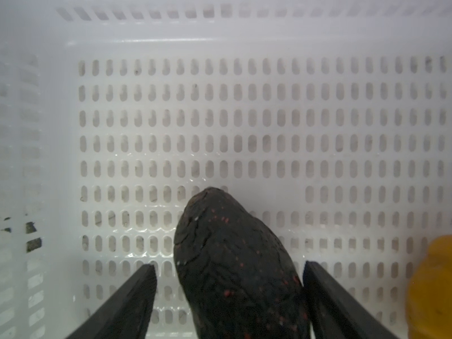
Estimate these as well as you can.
> What's the distance between the gripper's fingertips and the white basket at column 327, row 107? Answer in m.
0.116 m.
> Please say distance from gripper finger tip until the black fruit. Answer in m.
0.021 m.
